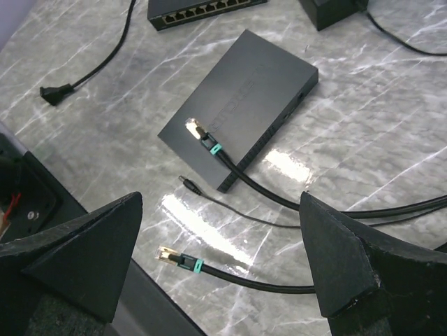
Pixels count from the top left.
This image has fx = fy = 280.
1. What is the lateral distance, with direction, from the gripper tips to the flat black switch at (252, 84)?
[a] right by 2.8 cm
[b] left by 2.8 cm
[a] right by 2.8 cm
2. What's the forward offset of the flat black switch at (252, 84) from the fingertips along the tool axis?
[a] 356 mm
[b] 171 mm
[b] 171 mm
